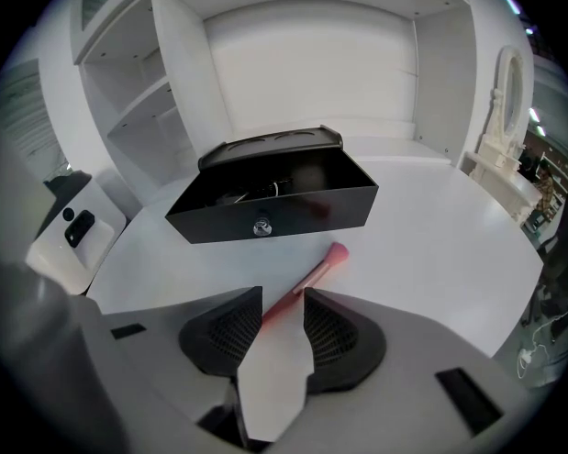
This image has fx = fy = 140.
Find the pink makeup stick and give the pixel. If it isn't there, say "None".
column 316, row 271
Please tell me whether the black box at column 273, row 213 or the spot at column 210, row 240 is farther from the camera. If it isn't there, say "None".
the spot at column 210, row 240
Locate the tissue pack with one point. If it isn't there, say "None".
None
